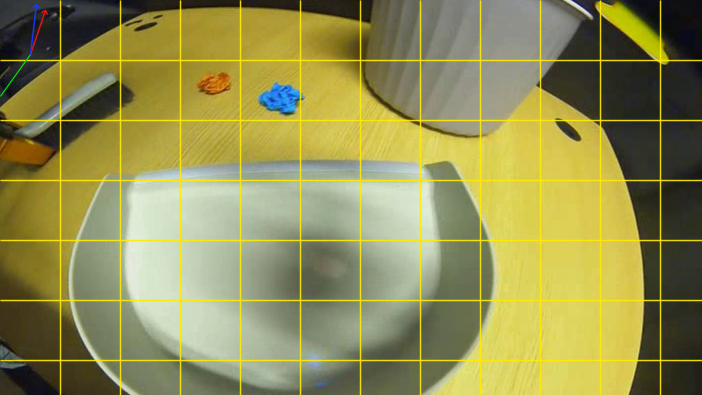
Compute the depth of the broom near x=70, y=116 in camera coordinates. 248mm
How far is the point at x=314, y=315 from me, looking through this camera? 148mm
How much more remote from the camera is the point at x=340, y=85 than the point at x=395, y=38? 95mm
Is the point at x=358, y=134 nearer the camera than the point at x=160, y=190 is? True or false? false
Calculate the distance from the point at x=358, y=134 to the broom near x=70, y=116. 325mm
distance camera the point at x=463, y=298 140mm
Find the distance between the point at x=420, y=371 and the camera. 114mm
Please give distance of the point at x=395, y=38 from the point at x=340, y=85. 114mm
